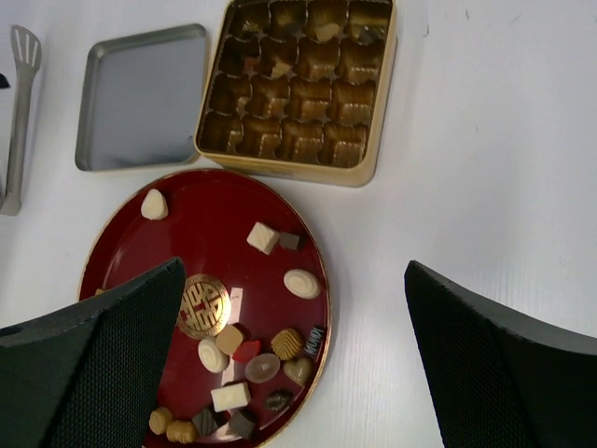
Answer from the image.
[request] Is the round red plate located at column 216, row 205 to the left of the robot's fingers?
[reply] Yes.
[request] If the robot picked up the square gold tin located at column 295, row 98 and carried it over to the round red plate located at column 216, row 205, would it move up or down in the image?
[reply] Down.
